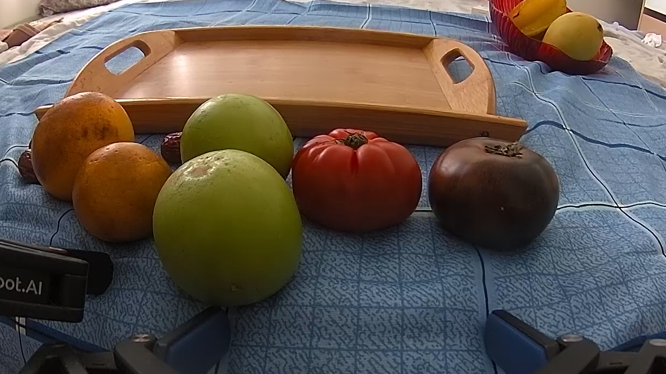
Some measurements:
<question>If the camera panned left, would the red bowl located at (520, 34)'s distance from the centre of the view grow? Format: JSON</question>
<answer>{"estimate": "yes"}</answer>
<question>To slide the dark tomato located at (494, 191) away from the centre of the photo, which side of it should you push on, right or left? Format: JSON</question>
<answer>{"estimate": "left"}</answer>
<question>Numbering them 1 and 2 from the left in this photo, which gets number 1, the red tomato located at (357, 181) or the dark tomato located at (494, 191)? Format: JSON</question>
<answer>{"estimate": "the red tomato"}</answer>
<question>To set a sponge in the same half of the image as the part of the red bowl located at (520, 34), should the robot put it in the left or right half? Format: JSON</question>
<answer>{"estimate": "right"}</answer>
